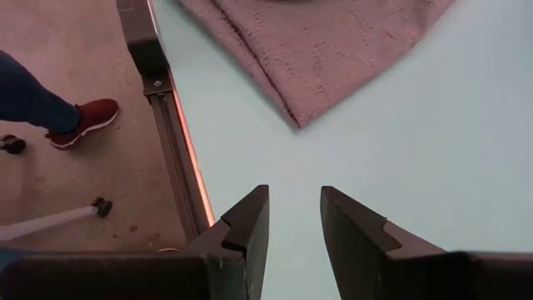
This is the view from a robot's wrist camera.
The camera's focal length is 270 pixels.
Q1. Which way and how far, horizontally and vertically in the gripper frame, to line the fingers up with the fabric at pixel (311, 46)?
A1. Right 4cm, then up 6cm

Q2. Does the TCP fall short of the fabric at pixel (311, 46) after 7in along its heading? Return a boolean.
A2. True

